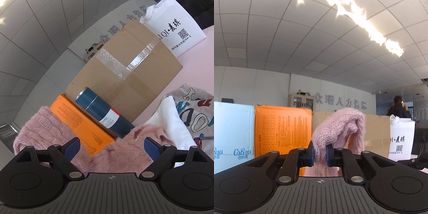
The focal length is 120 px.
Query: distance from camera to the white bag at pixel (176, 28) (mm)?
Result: About 411 mm
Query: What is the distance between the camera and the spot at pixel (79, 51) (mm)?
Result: About 3907 mm
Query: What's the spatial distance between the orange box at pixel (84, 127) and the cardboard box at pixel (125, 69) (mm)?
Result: About 273 mm
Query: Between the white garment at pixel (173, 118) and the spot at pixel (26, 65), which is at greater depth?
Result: The spot at pixel (26, 65)
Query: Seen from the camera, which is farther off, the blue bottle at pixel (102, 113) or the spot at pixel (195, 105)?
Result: The blue bottle at pixel (102, 113)
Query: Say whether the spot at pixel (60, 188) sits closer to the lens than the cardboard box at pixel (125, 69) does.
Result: Yep
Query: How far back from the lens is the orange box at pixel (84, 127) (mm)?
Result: About 480 mm
